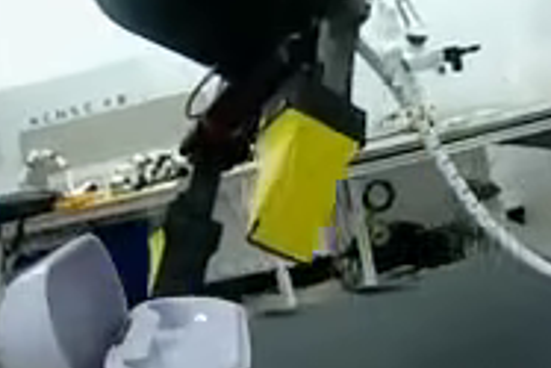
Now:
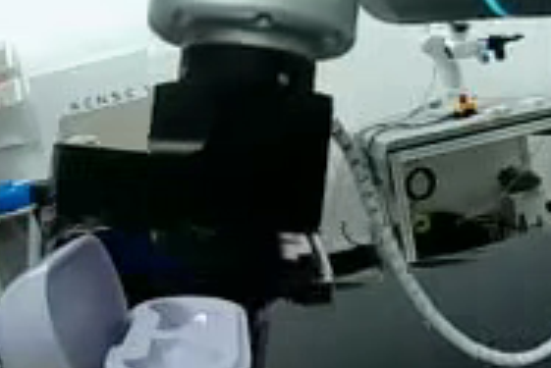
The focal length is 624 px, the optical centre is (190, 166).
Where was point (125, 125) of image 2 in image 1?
[87, 138]
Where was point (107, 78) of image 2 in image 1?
[64, 93]
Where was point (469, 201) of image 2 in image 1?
[429, 212]
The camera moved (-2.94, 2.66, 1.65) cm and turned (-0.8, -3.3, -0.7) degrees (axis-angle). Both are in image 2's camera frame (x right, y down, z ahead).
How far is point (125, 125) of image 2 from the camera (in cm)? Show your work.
Match in image 1: (87, 138)
Lens distortion: small
Without the rotation = (87, 138) rotated by (0.8, 3.3, 0.7) degrees = (124, 128)
Parallax in y = 128 - 125 = 3 px, too small to triangulate
Depth by eye ~ 315.5 cm
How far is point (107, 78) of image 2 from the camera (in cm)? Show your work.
Match in image 1: (64, 93)
Lens distortion: small
Without the rotation = (64, 93) rotated by (0.8, 3.3, 0.7) degrees = (102, 84)
Parallax in y = 84 - 78 = 6 px, too small to triangulate
Depth by eye ~ 317.1 cm
